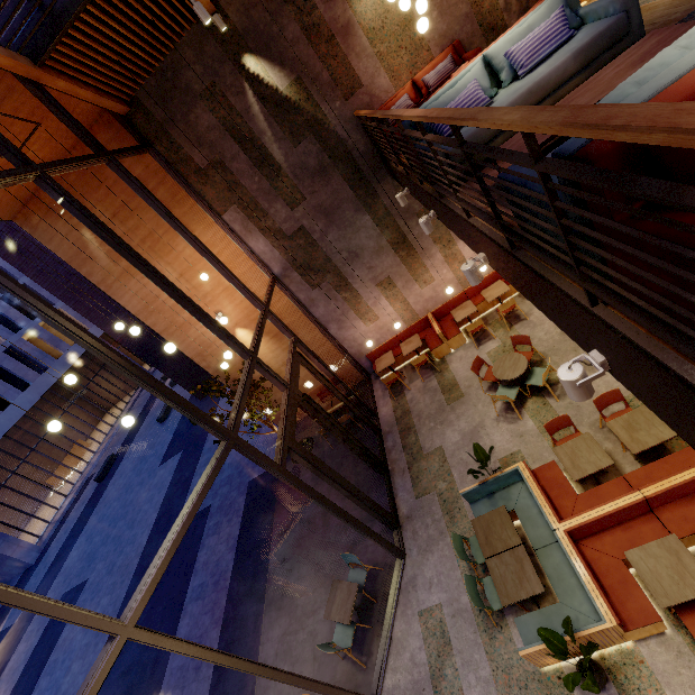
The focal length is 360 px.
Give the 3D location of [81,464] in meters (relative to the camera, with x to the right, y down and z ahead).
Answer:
(-22.25, 9.79, 30.33)

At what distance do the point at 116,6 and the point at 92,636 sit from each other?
18.3 meters

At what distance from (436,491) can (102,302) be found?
19.2 meters

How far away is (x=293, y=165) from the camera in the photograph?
866cm

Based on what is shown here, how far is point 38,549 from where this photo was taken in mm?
22527

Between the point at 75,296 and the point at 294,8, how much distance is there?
17.7 m

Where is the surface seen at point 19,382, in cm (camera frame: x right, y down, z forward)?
(-2608, 279, 2898)

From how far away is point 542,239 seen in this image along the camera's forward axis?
7.99ft

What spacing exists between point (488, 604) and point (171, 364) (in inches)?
795

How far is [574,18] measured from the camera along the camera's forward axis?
406 cm

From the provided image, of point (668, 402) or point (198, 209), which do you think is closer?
point (668, 402)

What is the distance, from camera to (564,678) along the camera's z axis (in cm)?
411

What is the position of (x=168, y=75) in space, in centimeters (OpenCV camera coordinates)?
(-372, -567, 761)

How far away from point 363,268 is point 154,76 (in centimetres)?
620

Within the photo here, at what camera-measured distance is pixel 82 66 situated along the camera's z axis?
6467 mm

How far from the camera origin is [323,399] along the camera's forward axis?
12725 mm

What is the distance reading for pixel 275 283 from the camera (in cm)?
1019

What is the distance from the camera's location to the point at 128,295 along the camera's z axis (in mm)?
10167

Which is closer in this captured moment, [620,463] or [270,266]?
[620,463]

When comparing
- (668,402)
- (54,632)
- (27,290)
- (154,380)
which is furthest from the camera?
(54,632)

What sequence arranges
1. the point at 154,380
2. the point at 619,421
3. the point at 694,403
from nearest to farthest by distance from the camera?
the point at 694,403, the point at 154,380, the point at 619,421

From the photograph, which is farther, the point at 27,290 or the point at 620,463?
the point at 620,463

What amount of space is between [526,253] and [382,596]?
7097mm
